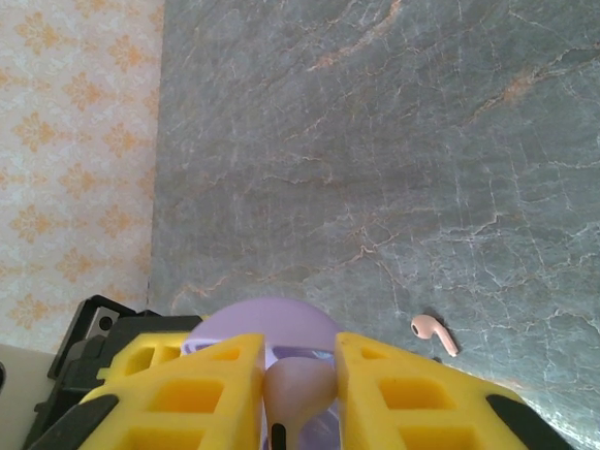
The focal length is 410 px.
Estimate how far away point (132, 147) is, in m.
0.70
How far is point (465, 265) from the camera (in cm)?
25.0
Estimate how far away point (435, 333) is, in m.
0.27
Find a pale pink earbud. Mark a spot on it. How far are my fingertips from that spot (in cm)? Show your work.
Where the fingertips would meet: pixel (301, 350), depth: about 9.3 cm
Pale pink earbud: pixel (437, 329), depth: about 25.8 cm
Forward = object depth - fingertip depth = 25.8 - 9.3 = 16.5 cm
Right of the fingertips: about 8.8 cm
Down from the fingertips: about 4.9 cm
Total distance = sqrt(forward^2 + right^2 + down^2) = sqrt(16.5^2 + 8.8^2 + 4.9^2) = 19.3 cm
